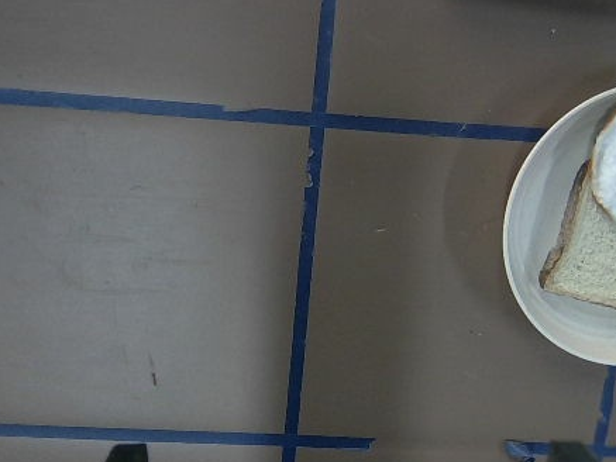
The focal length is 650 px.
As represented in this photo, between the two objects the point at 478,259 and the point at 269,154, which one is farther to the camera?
the point at 478,259

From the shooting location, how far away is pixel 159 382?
47.3 centimetres

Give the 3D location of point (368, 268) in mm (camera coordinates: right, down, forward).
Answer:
(43, 27, 469)

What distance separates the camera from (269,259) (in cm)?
46.2

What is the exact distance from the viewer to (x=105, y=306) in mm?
458

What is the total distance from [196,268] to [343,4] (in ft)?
0.671

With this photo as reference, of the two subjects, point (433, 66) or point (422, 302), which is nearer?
point (433, 66)

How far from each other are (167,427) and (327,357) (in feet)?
0.425

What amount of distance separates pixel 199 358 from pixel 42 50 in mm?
236

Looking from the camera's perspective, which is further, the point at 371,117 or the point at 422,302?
the point at 422,302

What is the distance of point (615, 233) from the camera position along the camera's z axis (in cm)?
46.0

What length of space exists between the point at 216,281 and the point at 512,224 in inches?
8.21

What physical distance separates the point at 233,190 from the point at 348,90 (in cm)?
10.4

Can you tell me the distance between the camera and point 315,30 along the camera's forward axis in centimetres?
43.2

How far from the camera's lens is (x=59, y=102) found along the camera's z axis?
0.427m

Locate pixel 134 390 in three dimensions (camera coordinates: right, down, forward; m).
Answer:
(-0.126, 0.116, 0.473)

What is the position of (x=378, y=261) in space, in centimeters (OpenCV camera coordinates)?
(5.0, 2.2, 46.9)

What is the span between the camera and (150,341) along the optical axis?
0.466 metres

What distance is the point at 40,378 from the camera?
0.464 metres

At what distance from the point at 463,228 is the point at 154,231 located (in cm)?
21.8

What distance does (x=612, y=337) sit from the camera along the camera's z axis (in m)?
0.486
